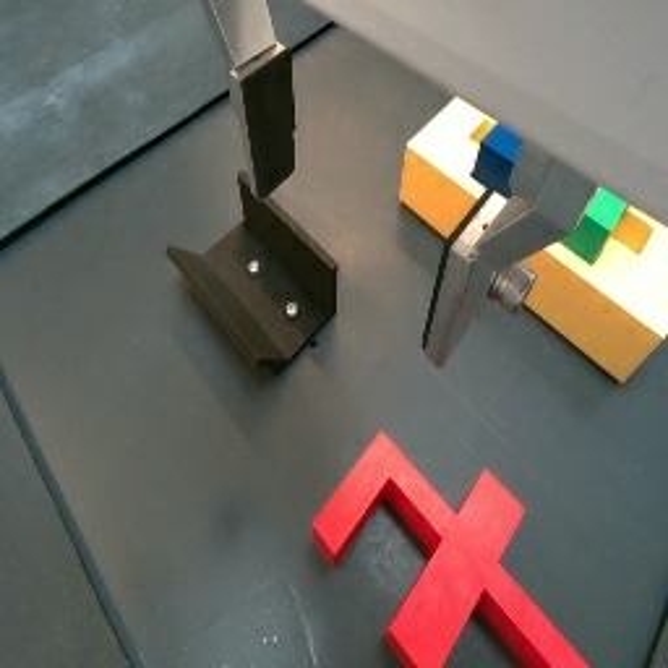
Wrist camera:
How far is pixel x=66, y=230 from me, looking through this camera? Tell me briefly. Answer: The camera depth at pixel x=66, y=230 is 15.8 in.
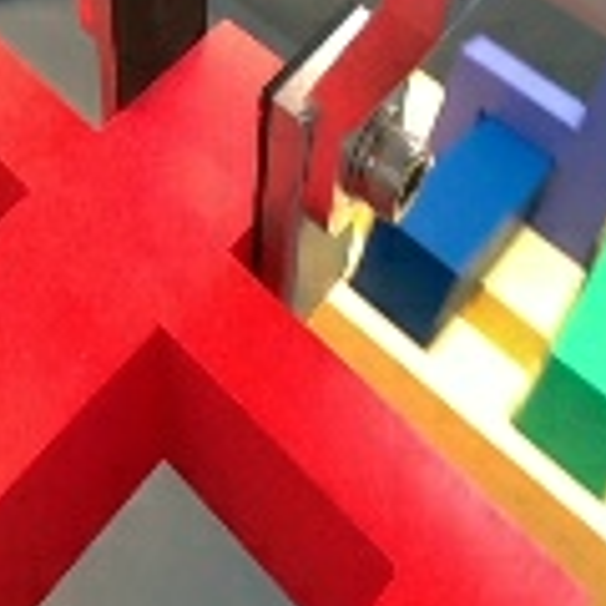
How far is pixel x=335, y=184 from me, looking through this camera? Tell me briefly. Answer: The camera depth at pixel x=335, y=184 is 4.6 in.
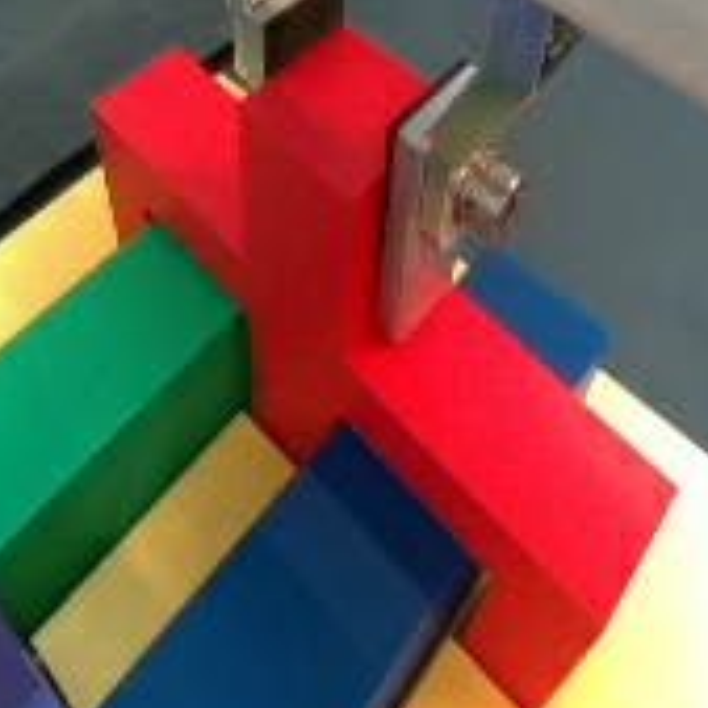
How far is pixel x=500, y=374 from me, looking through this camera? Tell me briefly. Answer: The camera depth at pixel x=500, y=374 is 5.6 in.
